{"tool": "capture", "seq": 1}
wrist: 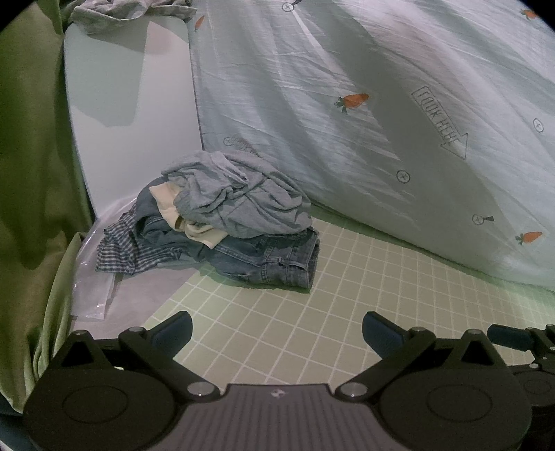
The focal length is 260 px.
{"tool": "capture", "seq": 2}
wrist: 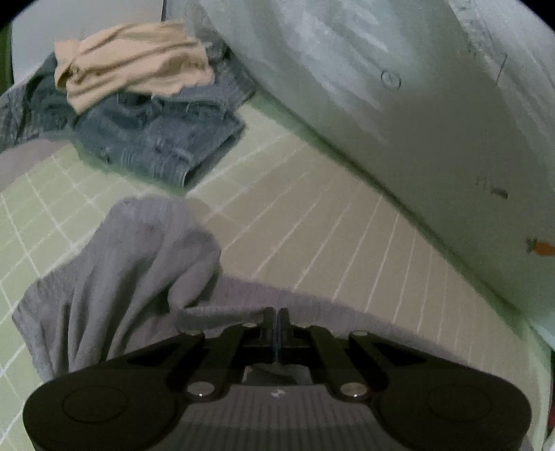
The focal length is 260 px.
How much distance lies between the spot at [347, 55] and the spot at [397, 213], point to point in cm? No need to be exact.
approximately 25 cm

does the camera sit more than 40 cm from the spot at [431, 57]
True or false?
false

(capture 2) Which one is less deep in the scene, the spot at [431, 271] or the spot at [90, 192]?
the spot at [90, 192]

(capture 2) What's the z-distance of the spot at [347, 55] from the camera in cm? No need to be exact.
approximately 27 cm

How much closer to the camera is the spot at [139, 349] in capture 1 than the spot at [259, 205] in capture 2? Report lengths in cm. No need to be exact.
22 cm

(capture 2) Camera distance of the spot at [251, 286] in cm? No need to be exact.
approximately 23 cm

